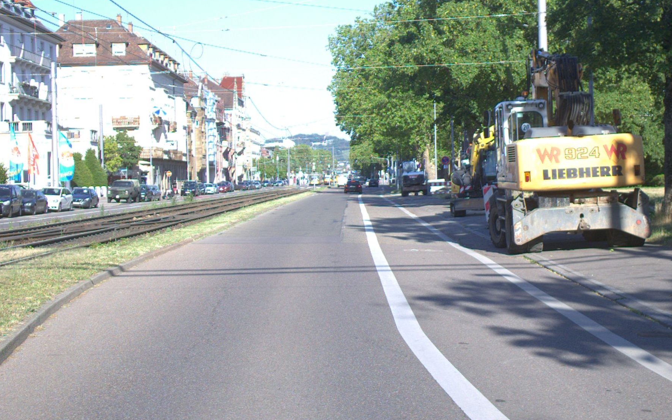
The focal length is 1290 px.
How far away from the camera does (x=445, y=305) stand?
16.6m

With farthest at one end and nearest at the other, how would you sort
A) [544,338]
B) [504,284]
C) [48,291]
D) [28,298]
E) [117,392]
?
1. [504,284]
2. [48,291]
3. [28,298]
4. [544,338]
5. [117,392]

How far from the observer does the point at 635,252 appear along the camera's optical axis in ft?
82.8

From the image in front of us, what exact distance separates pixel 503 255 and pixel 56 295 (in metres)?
12.4

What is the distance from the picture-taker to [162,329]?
45.1 feet

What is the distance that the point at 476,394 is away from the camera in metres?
9.65

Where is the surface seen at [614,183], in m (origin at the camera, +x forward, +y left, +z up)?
(25.38, -5.45, 0.51)

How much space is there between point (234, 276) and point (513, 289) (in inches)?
190

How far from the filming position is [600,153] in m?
25.3

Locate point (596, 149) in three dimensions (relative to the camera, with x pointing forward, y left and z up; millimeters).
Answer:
(25366, -5106, 1185)

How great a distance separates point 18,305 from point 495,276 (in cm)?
904

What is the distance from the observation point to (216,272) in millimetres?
22235

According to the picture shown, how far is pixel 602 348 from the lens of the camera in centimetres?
1247

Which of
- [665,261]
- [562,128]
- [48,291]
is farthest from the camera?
[562,128]

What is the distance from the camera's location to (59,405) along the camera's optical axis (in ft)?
29.4

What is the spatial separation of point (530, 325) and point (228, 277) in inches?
305

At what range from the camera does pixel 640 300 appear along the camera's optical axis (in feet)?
56.5

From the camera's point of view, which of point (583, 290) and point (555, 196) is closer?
point (583, 290)

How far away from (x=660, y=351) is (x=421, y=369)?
278 cm

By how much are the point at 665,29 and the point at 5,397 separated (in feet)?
81.6

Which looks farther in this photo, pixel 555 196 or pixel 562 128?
pixel 562 128

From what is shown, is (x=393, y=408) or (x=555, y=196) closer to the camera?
(x=393, y=408)

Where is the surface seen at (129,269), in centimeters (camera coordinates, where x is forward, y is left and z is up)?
(2212, 354, -101)
